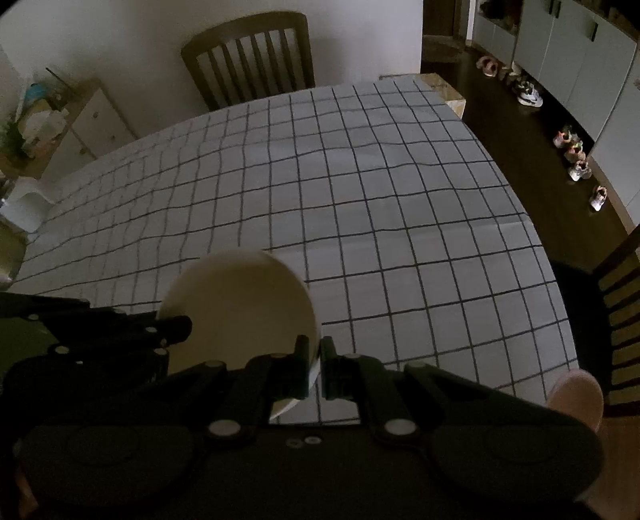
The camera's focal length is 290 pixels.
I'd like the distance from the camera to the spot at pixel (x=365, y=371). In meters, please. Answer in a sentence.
In camera coordinates, the spot at pixel (x=365, y=371) has a depth of 0.088 m.
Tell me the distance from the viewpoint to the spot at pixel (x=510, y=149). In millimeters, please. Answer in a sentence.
From where the picture was taken, the spot at pixel (x=510, y=149) is about 1344 mm away.
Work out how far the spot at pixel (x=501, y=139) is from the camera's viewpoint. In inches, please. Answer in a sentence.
The spot at pixel (x=501, y=139) has a depth from the camera of 54.6 in.
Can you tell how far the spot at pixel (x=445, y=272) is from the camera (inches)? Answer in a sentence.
From the viewpoint of this photo, the spot at pixel (x=445, y=272) is 11.8 in away.
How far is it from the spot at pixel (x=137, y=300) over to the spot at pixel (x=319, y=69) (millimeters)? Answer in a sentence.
The spot at pixel (x=137, y=300) and the spot at pixel (x=319, y=69) sit about 1119 mm from each other.
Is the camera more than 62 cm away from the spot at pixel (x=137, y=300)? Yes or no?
No
